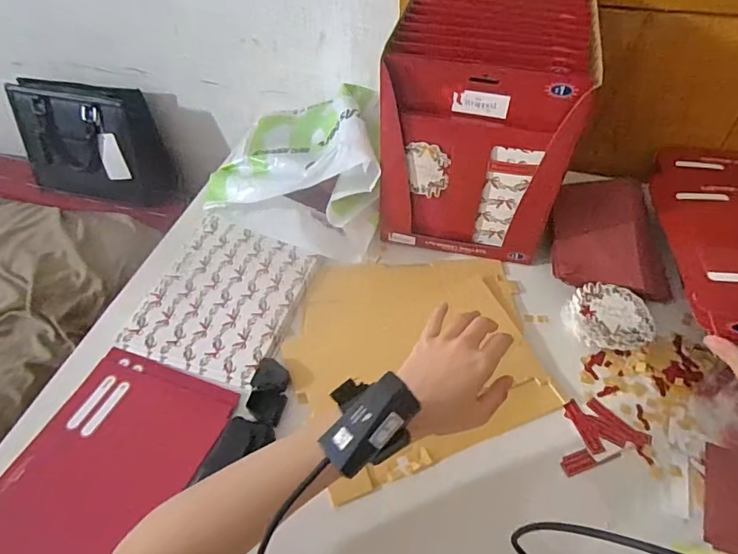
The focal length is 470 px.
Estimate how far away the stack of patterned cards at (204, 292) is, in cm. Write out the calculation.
Opposite edges: (250, 231), (181, 373)
True size ~ 19.8 cm
Apparent size = sqrt((250 - 181)**2 + (373 - 231)**2) = 158 px
Depth = focal length * true size / apparent size = 470 * 19.8 / 158 = 58.9 cm
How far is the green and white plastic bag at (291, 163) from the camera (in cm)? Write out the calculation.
Opposite edges: (344, 84), (344, 263)
True size ~ 24.9 cm
Apparent size = 263 - 84 = 179 px
Depth = focal length * true size / apparent size = 470 * 24.9 / 179 = 65.4 cm
